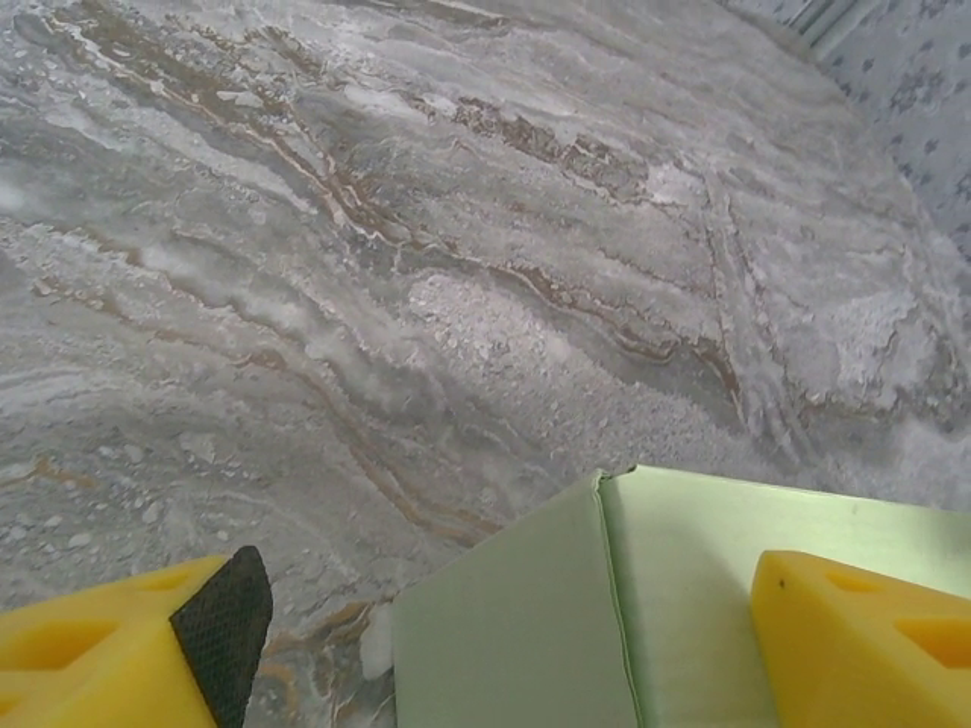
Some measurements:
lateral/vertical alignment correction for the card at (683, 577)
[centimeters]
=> right 2.7 cm; up 0.4 cm
